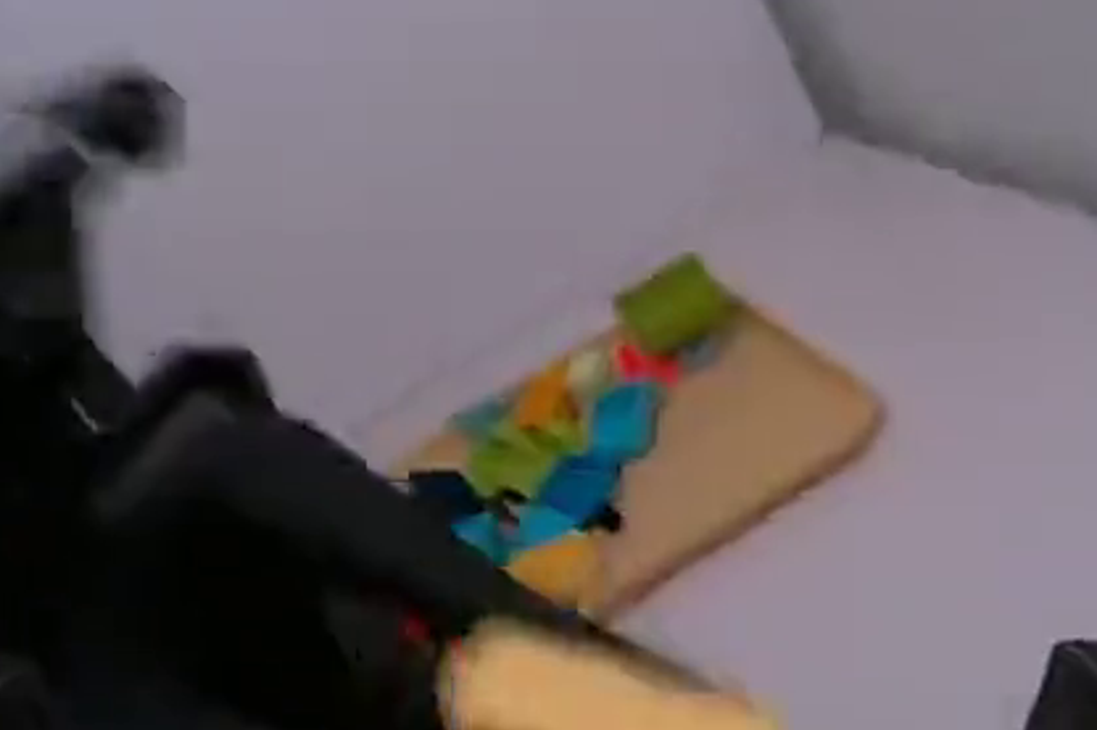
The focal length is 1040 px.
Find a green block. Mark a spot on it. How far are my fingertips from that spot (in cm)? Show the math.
Where the fingertips would meet: pixel (546, 704), depth ≈ 9.5 cm
Green block: pixel (673, 307), depth ≈ 65.3 cm
Ahead = object depth − fingertip depth = 65.3 − 9.5 = 55.8 cm
Right of the fingertips ≈ 8.4 cm
Down from the fingertips ≈ -4.7 cm
Distance = √(ahead² + right² + down²) = √(55.8² + 8.4² + (-4.7)²) = 56.6 cm
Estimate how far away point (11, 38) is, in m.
0.734
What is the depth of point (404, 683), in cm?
13.7
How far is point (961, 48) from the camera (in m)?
0.645
